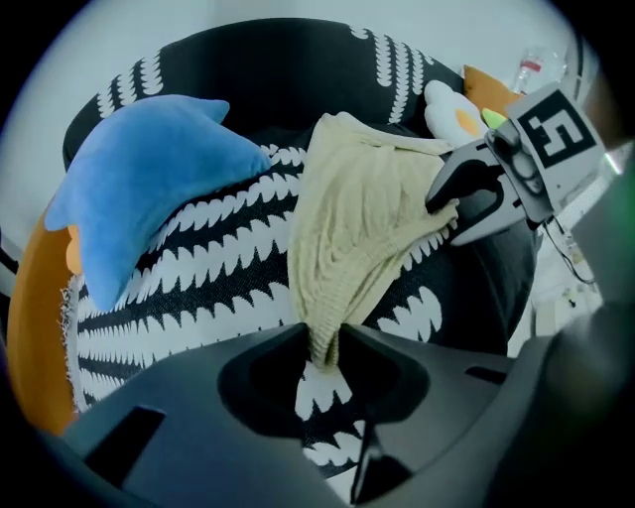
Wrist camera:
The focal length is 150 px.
Can you tell if point 346,294 is closer to the camera than point 369,331?
no

Can you tell if point 197,303 is closer to the camera than point 447,263?
yes

Work out how far point 325,263 is from the camera's viewpoint. Roughly is fine.
approx. 115 millimetres

depth from camera for point 302,262
Roughly is fine.
approx. 115 millimetres

Point 319,209 to point 369,331, how far? Roughly is fine.
approx. 100 millimetres

Point 346,294 to point 325,263, how far? Roughly is fine.
approx. 28 millimetres

Looking at this photo, what's the depth of point 319,209? Roughly is fine.
approx. 126 millimetres

